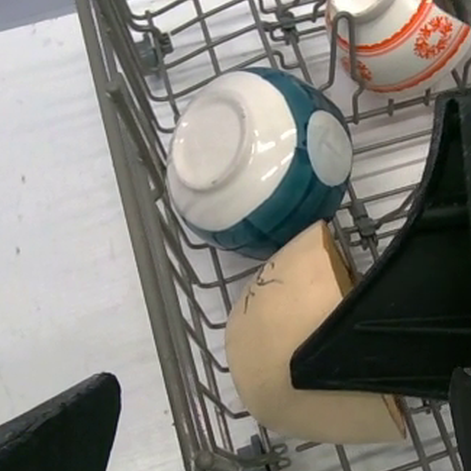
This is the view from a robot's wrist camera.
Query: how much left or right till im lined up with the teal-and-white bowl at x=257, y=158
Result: 2.1 cm left.
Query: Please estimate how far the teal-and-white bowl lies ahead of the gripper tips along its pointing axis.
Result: 15.9 cm.
